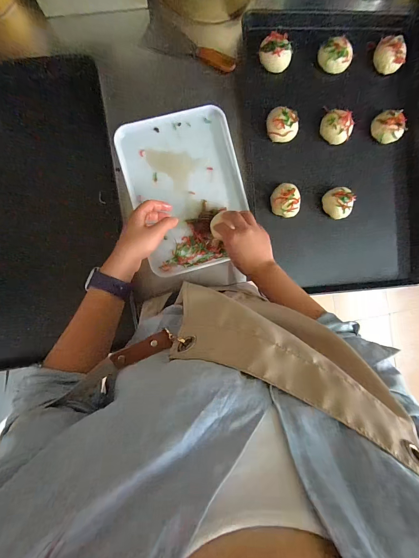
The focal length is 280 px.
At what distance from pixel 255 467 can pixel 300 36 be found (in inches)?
30.46

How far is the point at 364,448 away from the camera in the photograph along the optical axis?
7.22 inches

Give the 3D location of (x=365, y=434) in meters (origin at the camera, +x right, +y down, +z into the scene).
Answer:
(0.106, 0.106, 0.190)

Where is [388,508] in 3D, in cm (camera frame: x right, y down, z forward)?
(10.4, 13.4, 16.2)

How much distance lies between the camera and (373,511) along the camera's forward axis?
6.40 inches

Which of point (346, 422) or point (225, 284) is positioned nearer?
point (346, 422)

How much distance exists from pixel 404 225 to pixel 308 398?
0.61 m

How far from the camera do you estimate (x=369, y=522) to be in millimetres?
160

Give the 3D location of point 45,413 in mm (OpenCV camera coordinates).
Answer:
(-164, 134, 278)

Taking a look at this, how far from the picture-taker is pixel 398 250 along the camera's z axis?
2.138ft

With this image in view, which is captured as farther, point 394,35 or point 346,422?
point 394,35

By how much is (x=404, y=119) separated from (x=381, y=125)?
4.3 centimetres

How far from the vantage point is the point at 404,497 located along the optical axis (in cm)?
16.3

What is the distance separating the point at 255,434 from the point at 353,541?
0.226 ft

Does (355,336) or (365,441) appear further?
(355,336)

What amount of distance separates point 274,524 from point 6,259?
2.435 feet

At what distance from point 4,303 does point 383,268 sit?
90.6 cm

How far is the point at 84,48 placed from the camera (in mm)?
609

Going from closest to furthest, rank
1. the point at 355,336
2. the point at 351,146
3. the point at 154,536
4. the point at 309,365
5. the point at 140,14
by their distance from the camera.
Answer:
the point at 154,536 < the point at 309,365 < the point at 355,336 < the point at 140,14 < the point at 351,146

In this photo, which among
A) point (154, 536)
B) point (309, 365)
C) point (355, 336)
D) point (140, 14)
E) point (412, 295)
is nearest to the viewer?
point (154, 536)

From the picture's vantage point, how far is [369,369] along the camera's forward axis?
10.76 inches

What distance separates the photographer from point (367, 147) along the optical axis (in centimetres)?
65.3

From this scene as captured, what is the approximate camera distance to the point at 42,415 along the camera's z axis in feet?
0.90
